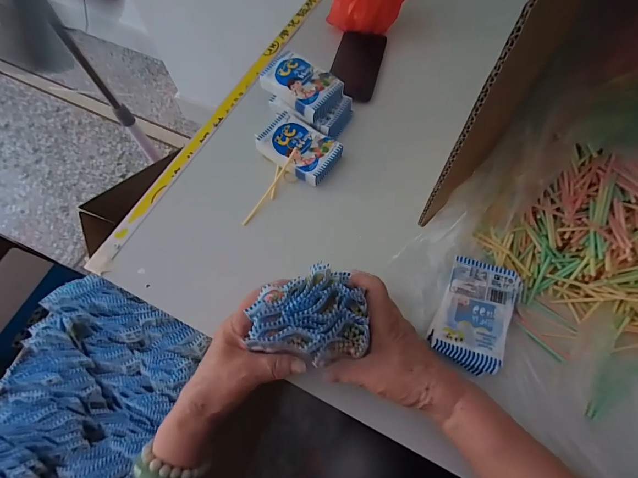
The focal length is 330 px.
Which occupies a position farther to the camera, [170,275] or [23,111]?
[23,111]

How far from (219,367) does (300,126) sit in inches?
13.21

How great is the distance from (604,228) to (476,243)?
12.4 cm

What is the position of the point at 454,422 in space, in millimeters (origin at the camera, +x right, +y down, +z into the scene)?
(114, 155, 281)

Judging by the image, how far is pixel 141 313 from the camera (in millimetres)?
467

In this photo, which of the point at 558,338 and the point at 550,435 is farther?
the point at 558,338

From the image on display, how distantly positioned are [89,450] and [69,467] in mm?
23

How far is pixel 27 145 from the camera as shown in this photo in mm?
1367

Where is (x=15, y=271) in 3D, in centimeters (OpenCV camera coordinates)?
(-58.5, 6.2, 64.3)

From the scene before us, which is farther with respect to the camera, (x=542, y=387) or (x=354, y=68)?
(x=354, y=68)

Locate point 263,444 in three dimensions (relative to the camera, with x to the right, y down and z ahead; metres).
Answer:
(-0.149, 0.553, 0.898)

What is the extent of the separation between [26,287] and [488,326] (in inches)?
32.93

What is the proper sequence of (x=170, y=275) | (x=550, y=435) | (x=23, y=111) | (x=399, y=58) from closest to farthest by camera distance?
(x=550, y=435)
(x=170, y=275)
(x=399, y=58)
(x=23, y=111)

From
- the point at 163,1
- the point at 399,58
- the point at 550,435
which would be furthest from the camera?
the point at 163,1

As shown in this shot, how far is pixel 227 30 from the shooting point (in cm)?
121.5

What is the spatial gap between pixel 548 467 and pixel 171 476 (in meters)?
0.306

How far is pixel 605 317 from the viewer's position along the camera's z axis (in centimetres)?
36.3

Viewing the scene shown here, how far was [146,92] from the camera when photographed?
1.473 meters

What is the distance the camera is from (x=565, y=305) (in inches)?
15.12

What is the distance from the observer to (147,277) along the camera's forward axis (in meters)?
0.415

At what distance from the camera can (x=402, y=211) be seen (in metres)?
0.480

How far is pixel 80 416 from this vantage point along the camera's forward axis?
1.407 feet

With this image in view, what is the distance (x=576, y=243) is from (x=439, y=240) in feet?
0.504
